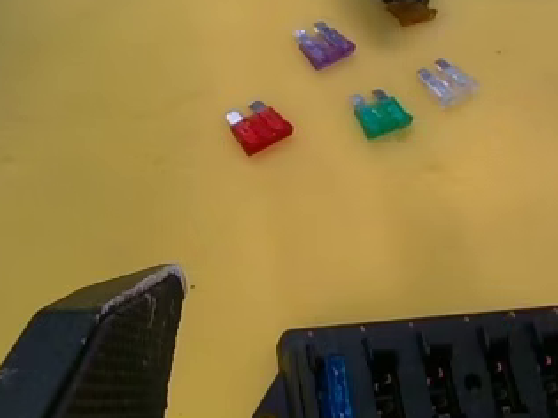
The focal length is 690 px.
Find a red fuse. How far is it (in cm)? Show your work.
Location: (261, 128)
Edge pixels: (234, 137), (278, 114)
Span in the image = √((278 - 234)² + (137 - 114)²) = 50 px
True span ≈ 1.8 cm
Depth = focal length · true span / span in the image = 690 · 1.8 / 50 = 24.8 cm
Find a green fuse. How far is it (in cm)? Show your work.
Location: (381, 116)
Edge pixels: (356, 121), (401, 104)
Span in the image = √((401 - 356)² + (121 - 104)²) = 48 px
True span ≈ 1.8 cm
Depth = focal length · true span / span in the image = 690 · 1.8 / 48 = 25.9 cm
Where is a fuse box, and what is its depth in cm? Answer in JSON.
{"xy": [454, 404], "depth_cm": 18.0}
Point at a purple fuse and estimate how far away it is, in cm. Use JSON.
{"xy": [325, 45], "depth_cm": 26.2}
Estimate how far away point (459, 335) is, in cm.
19.0
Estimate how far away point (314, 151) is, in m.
0.24
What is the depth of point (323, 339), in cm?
18.6
